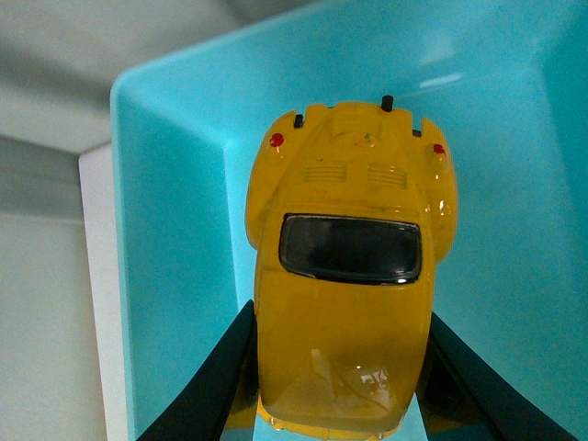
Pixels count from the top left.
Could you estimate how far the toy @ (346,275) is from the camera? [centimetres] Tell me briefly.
Roughly 7.0 centimetres.
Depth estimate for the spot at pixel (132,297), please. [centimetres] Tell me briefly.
About 19.6 centimetres from the camera.
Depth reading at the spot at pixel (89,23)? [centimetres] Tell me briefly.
That's 17.5 centimetres.
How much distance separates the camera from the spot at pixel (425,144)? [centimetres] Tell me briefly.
That's 7.9 centimetres.
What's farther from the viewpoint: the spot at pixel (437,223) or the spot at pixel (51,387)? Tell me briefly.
Farther: the spot at pixel (51,387)
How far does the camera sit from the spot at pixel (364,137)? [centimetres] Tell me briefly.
Estimated at 7.6 centimetres.
